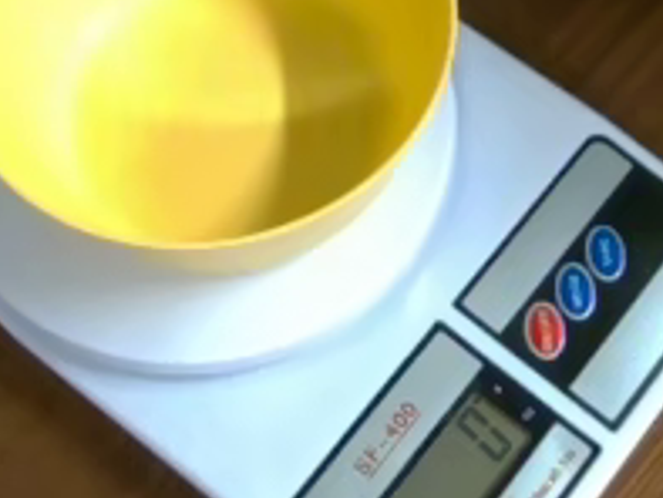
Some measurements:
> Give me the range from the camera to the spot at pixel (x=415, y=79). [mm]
277
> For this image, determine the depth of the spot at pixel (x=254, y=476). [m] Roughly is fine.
0.28
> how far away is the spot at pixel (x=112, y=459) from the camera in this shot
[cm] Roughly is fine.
31
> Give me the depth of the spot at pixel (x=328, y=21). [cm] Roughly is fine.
31
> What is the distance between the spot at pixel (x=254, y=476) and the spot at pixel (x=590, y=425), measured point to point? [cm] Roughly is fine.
9
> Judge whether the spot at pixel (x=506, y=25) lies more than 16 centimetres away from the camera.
Yes
